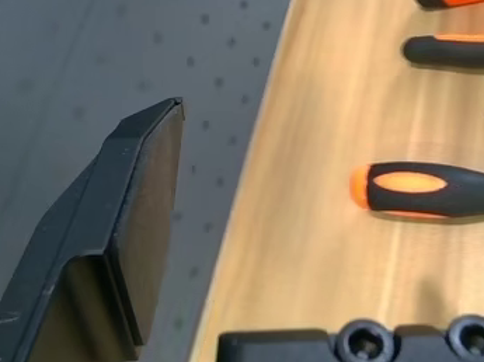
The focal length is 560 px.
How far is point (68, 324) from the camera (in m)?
0.078
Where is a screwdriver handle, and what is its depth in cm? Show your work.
Position in the image: (418, 190)
Opposite edges: (431, 163), (431, 218)
Size in the image = 218 - 163 = 55 px
Physical size ≈ 2.5 cm
Depth = focal length × physical size / size in the image = 560 × 2.5 / 55 = 25.5 cm
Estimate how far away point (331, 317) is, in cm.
26.2
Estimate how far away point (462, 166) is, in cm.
26.5
